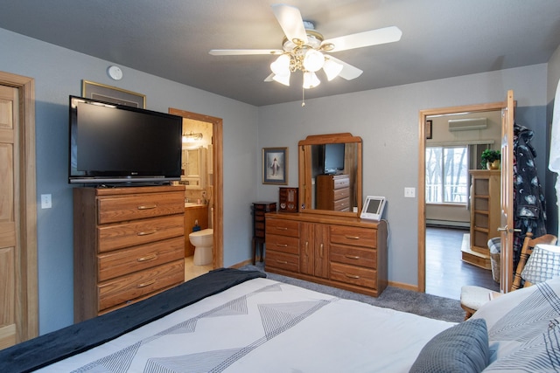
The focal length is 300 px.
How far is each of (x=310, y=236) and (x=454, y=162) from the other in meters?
5.35

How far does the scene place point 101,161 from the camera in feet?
7.95

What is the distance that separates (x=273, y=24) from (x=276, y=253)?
9.37 feet

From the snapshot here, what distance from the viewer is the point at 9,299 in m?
2.30

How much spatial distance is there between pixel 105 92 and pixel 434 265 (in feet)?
15.5

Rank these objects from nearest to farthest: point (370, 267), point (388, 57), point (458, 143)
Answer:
1. point (388, 57)
2. point (370, 267)
3. point (458, 143)

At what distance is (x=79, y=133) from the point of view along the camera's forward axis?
7.54 feet

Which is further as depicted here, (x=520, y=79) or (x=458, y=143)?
(x=458, y=143)

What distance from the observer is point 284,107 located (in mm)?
4414

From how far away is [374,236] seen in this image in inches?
131

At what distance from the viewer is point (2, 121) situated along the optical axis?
7.36 ft

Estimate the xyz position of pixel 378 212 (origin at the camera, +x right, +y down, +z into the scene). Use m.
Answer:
(1.17, 0.31, 3.61)

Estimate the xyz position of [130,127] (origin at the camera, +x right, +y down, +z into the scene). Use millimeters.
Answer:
(-1263, -496, 2574)

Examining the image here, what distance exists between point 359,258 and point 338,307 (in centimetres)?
190

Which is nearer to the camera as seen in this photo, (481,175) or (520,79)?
(520,79)

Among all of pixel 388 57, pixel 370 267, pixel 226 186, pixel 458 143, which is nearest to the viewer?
pixel 388 57

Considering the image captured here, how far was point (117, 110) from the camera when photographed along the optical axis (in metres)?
2.48

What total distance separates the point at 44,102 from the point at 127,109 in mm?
601

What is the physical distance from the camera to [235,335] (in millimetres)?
1325

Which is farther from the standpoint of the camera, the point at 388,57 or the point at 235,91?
the point at 235,91

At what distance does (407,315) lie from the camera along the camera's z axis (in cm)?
151

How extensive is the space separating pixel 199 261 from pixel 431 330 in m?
3.76

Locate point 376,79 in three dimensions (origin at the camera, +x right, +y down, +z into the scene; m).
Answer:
(1.06, -1.17, 3.32)
